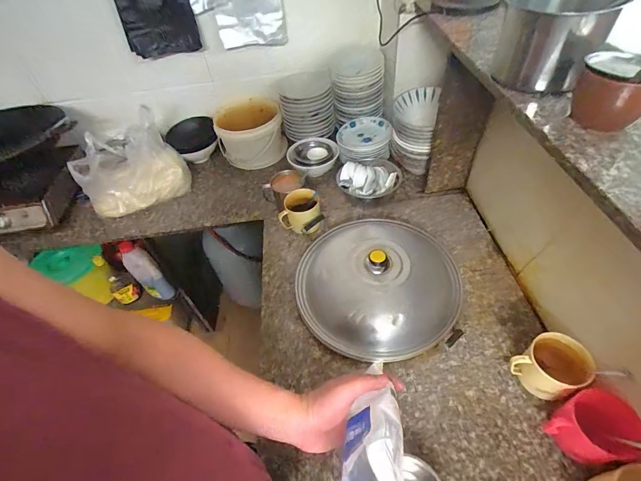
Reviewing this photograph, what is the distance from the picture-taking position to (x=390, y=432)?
367 mm

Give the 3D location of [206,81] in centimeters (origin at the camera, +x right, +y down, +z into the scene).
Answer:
(-41.3, -57.5, 120.8)

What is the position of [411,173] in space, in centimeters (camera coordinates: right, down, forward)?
(29.3, -21.6, 106.6)

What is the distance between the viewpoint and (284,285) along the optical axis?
85.3 cm

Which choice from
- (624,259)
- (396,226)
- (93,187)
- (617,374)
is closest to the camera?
(617,374)

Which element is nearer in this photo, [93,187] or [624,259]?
[624,259]

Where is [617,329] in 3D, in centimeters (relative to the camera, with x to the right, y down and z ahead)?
(53.7, 16.1, 60.2)

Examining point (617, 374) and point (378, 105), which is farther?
point (378, 105)

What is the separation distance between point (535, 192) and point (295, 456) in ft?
2.55

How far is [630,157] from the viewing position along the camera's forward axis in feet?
1.31

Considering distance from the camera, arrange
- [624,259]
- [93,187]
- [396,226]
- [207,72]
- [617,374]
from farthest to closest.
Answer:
1. [207,72]
2. [93,187]
3. [396,226]
4. [624,259]
5. [617,374]

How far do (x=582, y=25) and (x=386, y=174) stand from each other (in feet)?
1.98

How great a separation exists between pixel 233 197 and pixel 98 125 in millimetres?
616

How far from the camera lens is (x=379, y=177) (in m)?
1.01

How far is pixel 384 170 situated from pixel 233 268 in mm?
771

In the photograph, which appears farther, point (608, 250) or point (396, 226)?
point (396, 226)

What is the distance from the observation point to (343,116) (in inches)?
46.30

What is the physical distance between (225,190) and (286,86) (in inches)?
17.93

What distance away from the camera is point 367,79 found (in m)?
1.05

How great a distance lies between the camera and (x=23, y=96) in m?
1.20

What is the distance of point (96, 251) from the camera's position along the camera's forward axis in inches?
45.40

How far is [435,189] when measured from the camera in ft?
3.38

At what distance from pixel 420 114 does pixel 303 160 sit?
410 mm
